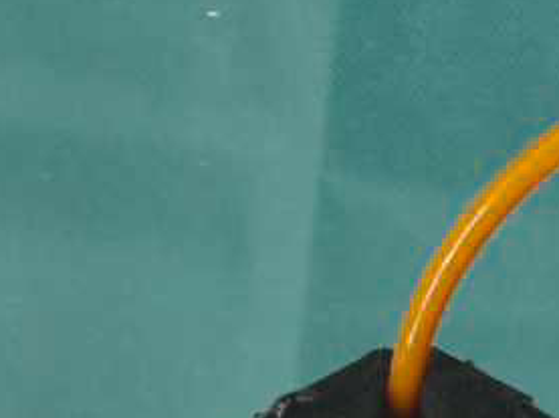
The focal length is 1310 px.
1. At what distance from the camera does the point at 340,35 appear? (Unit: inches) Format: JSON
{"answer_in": 10.2}
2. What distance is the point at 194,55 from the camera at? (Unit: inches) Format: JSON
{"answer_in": 10.4}
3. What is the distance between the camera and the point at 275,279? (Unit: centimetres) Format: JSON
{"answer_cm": 27.1}
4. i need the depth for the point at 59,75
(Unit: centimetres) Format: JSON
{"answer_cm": 26.6}
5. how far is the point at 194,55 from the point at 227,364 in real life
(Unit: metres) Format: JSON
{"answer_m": 0.064}
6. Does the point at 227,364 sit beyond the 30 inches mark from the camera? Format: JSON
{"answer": false}
